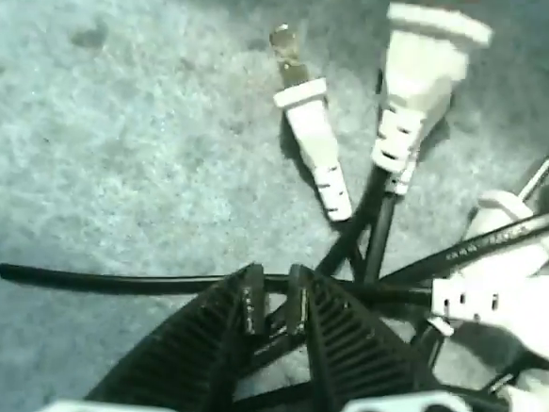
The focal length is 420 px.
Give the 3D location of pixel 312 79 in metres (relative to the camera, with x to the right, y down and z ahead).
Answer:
(0.010, -0.035, 0.117)

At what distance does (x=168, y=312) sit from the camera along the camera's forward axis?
0.398 ft

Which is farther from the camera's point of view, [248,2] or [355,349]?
[248,2]

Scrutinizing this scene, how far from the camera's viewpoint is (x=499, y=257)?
0.369 feet

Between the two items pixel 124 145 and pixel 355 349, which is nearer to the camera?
pixel 355 349

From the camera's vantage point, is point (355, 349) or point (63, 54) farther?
point (63, 54)

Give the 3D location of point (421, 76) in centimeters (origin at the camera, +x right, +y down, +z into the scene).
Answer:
(4.0, -3.5, 11.4)

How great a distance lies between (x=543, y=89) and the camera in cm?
11.2

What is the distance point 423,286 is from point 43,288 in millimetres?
106

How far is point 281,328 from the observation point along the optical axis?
0.12 meters

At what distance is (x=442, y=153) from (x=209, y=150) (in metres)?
0.06

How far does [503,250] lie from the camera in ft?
0.37

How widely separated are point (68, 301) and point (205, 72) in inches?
2.95

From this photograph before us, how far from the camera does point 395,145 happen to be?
0.12 meters

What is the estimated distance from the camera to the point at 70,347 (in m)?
0.12

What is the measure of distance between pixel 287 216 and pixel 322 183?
13 mm

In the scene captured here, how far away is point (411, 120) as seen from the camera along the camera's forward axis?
0.376 feet

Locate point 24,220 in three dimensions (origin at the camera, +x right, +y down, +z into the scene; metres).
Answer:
(-0.071, 0.004, 0.124)

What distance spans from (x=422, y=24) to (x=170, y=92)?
7.2cm

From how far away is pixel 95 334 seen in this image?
12.3 centimetres

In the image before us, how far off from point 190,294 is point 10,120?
7.1cm
